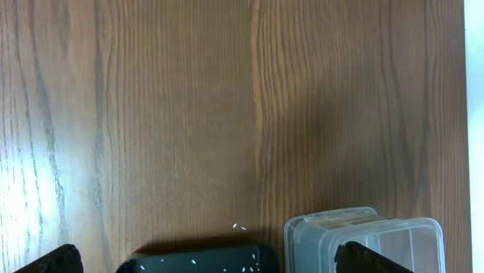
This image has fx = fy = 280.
the black tray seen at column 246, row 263 lateral side vs the fingertips	right
fingers-to-black tray vertical offset, tool frame	down by 21 centimetres
